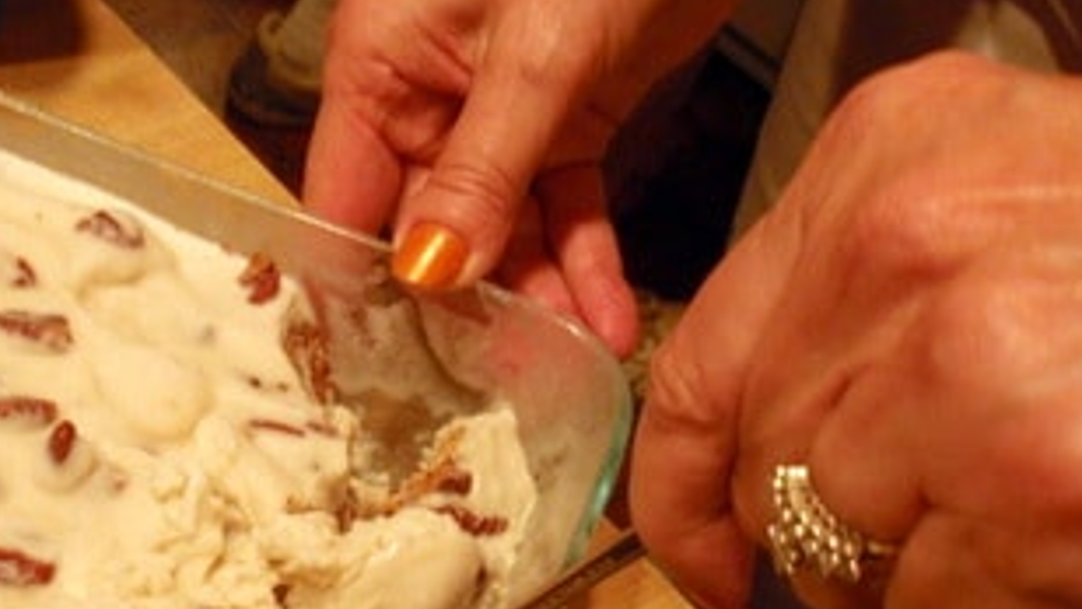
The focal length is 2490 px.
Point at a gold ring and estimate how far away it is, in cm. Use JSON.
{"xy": [817, 533], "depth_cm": 42.2}
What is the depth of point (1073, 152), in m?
0.40
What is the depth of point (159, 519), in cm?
49.3
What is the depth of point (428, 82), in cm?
55.5
